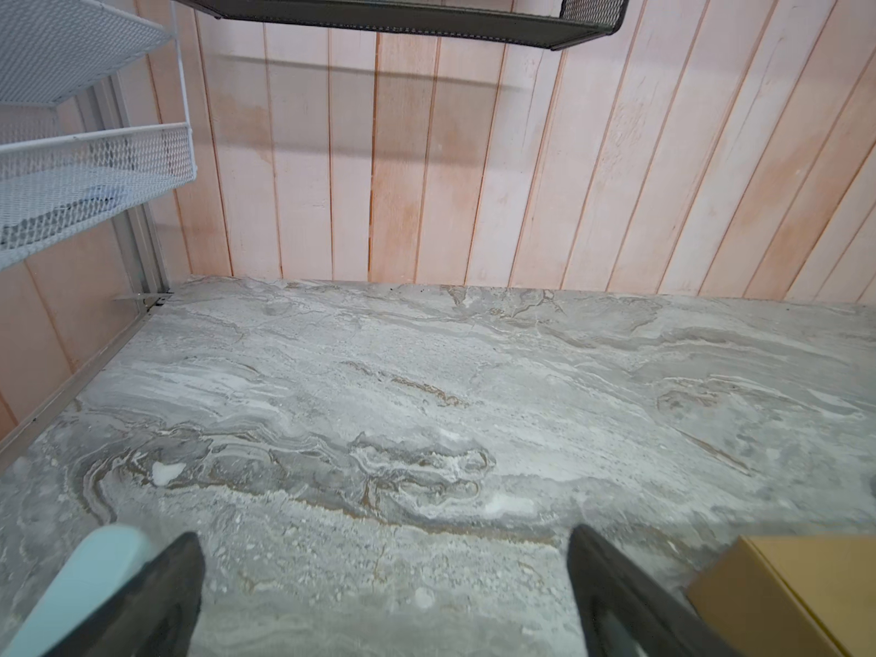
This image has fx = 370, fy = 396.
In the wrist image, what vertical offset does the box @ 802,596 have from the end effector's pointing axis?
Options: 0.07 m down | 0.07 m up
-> 0.07 m down
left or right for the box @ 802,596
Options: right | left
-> right
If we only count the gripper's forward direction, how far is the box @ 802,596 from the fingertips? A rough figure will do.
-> 0.03 m
